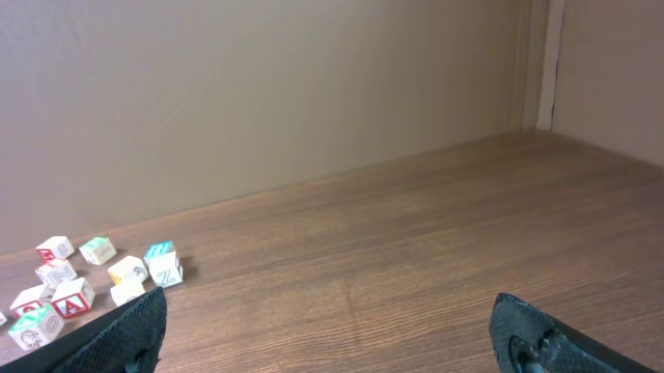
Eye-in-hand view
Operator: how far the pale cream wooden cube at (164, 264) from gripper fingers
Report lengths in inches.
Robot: About 15.2 in.
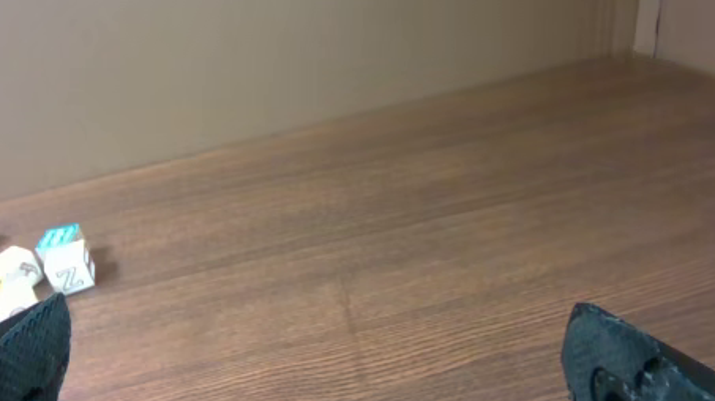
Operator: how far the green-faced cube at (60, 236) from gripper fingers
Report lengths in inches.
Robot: About 16.5 in.
